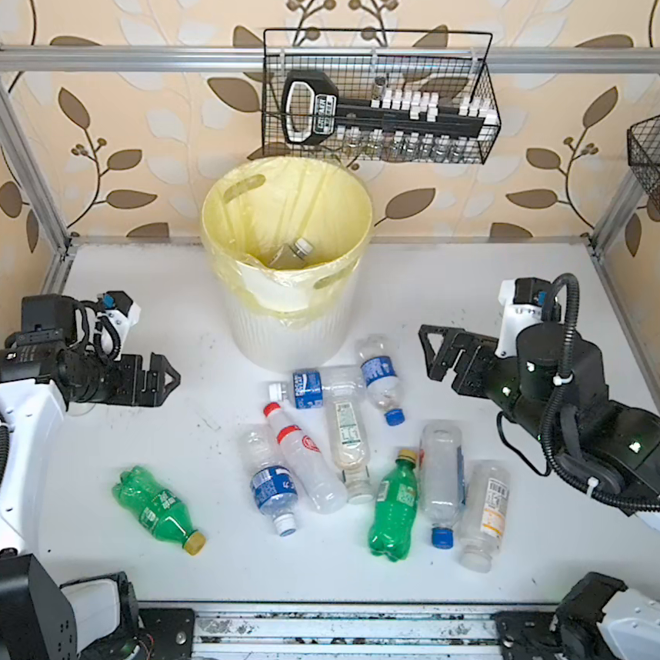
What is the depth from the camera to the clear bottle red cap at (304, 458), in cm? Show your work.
Opposite edges: (274, 401), (333, 515)
Actual size ≈ 20.7 cm
Apparent size = √((333 - 274)² + (515 - 401)²) = 128 px
Focal length ≈ 570 px
Distance from the camera = focal length × actual size / apparent size = 570 × 20.7 / 128 = 92.2 cm
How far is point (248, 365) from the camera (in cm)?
103.1
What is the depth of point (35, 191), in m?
1.139
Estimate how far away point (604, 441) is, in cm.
50.7
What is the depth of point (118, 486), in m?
0.852
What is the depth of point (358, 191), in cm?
89.6
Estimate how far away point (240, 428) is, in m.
0.955
